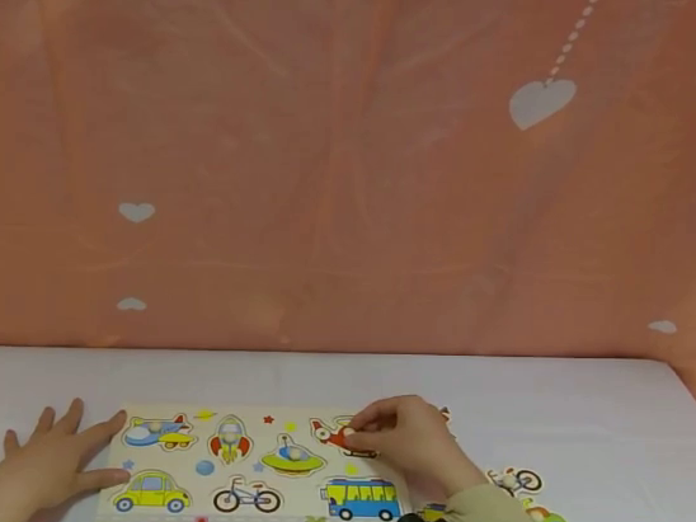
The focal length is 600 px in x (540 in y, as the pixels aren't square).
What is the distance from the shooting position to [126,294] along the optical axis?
0.61 m

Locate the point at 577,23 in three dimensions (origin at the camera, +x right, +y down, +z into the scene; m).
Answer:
(0.164, -0.191, 0.499)

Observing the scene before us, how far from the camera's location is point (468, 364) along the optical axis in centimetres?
76.5

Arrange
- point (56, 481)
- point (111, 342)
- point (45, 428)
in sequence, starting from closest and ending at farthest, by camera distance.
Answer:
point (56, 481) → point (45, 428) → point (111, 342)

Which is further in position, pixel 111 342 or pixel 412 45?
pixel 111 342

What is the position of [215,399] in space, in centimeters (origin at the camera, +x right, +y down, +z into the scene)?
(-14.7, 17.1, 63.9)

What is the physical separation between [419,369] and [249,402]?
0.22 meters

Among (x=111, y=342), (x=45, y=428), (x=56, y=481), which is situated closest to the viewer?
(x=56, y=481)

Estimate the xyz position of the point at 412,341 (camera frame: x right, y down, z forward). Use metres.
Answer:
(0.074, 0.108, 0.727)

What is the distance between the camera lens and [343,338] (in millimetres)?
705

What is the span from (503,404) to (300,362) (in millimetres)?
242

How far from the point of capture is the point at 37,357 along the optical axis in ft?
2.14

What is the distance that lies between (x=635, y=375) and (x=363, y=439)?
1.266 feet

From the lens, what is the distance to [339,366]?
0.72 metres

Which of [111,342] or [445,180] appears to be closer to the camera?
[445,180]

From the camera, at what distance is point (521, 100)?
53.1cm

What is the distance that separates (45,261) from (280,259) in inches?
9.24

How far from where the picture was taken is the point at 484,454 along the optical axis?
0.65 metres

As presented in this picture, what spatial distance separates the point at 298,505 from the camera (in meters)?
0.55

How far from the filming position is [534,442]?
678 mm

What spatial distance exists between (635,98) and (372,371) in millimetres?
396

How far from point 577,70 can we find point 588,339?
397mm

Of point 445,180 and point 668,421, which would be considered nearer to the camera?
point 445,180
